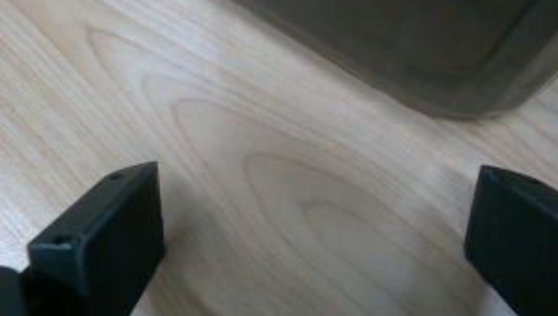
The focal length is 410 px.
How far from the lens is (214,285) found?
9.6cm

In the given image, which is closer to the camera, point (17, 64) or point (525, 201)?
point (525, 201)

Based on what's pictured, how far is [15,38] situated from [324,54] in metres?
0.105

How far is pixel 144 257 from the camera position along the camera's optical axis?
0.260 feet

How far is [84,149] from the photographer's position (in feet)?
0.377

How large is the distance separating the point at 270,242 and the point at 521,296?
0.179 ft

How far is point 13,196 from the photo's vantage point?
10.7 cm

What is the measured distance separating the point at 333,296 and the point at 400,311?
1.6 cm

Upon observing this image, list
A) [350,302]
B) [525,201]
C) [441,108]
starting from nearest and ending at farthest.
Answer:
[525,201]
[350,302]
[441,108]

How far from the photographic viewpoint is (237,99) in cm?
12.4

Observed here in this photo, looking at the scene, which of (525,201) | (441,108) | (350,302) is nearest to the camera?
(525,201)

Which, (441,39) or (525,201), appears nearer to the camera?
(525,201)

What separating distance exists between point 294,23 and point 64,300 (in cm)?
10.3

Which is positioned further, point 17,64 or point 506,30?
point 17,64

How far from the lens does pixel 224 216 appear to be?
105 mm

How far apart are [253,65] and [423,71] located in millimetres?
52

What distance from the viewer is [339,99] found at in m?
0.124

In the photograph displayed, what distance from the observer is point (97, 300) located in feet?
0.206

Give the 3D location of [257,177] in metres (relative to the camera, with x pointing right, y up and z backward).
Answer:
(-0.006, -0.005, -0.111)

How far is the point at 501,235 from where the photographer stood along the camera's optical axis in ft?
0.260

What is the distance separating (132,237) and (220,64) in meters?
0.073

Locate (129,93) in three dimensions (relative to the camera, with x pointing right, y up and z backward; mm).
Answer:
(-46, 20, -125)

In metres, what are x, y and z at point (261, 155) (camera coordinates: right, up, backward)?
(-0.005, 0.001, -0.114)
